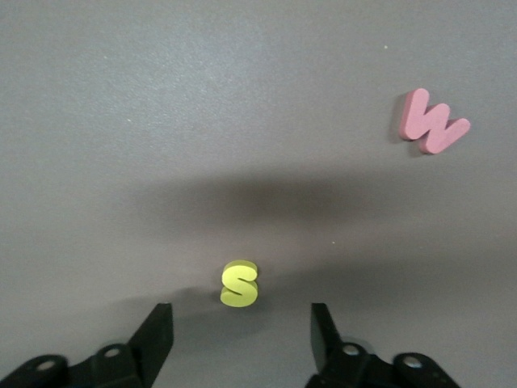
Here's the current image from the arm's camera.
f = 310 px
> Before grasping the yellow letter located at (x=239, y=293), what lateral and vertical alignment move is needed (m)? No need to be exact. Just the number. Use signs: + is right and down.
(0.00, -0.01)
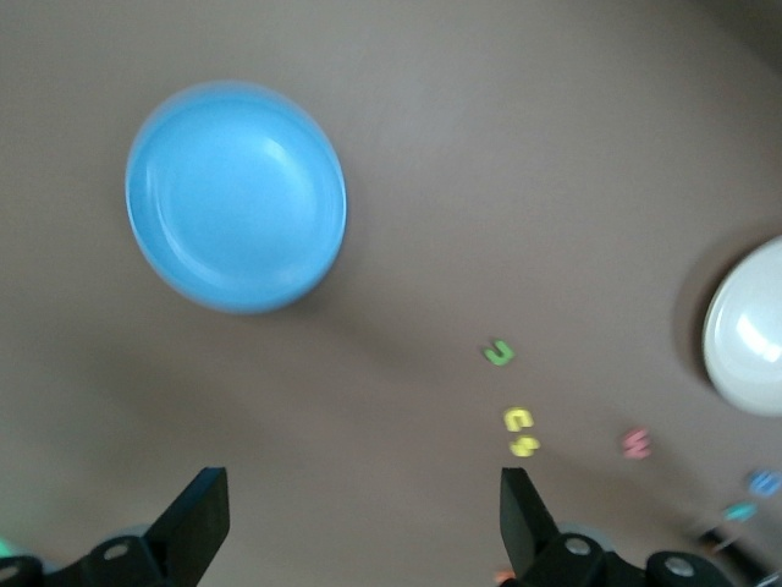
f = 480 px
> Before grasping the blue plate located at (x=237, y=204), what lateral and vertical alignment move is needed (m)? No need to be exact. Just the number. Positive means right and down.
(-0.14, -0.13)
